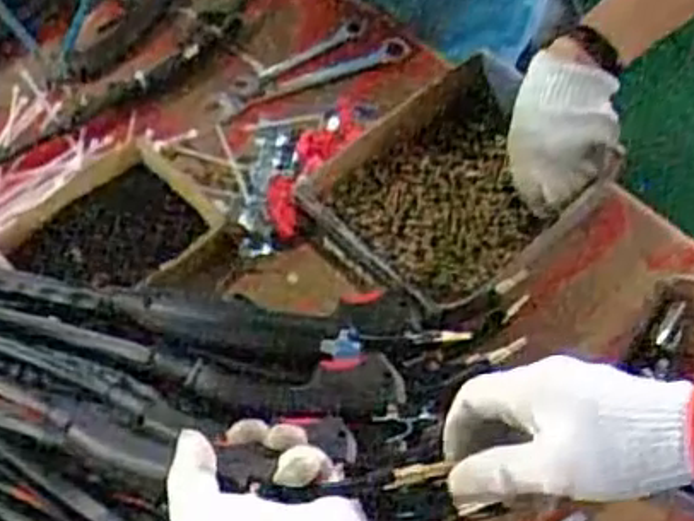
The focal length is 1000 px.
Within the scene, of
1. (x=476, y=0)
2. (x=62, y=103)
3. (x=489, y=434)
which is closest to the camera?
(x=489, y=434)

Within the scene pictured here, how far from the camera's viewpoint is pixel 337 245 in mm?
888

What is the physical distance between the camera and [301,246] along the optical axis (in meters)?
0.932

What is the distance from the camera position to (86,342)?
797 millimetres

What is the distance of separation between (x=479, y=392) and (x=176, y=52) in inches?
24.46

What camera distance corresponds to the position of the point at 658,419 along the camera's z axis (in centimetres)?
53.1

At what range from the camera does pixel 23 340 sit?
2.680 ft

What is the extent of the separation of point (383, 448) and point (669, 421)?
26.0 cm

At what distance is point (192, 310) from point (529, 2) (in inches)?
24.99

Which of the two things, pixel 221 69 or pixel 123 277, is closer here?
pixel 123 277

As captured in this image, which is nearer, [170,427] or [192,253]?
[170,427]

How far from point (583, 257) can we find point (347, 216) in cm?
21.9

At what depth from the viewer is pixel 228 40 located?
1079 millimetres

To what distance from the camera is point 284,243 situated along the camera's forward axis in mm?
934

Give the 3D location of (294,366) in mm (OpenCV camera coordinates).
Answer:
(-40, 81, 759)

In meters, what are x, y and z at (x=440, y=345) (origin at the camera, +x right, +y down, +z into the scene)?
(0.075, 0.068, 0.796)

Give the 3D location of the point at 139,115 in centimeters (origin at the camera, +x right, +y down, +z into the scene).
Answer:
(-20.6, -14.4, 101.0)

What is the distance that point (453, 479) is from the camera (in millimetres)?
571

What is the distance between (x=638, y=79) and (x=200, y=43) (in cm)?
45.8

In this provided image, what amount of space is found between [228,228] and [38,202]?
0.182 m

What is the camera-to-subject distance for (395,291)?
0.834 m

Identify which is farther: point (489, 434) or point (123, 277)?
point (123, 277)

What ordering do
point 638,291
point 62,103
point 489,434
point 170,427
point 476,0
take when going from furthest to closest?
point 476,0, point 62,103, point 638,291, point 170,427, point 489,434
